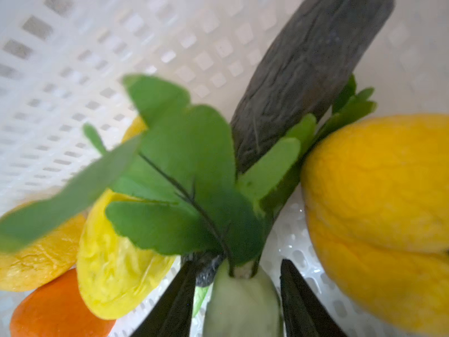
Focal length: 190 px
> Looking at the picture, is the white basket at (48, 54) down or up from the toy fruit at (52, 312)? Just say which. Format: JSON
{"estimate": "up"}
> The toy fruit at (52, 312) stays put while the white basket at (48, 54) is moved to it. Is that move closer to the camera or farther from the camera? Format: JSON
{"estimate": "farther"}
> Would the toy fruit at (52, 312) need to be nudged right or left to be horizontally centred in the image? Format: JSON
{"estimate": "right"}
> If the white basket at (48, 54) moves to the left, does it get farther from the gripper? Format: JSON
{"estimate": true}
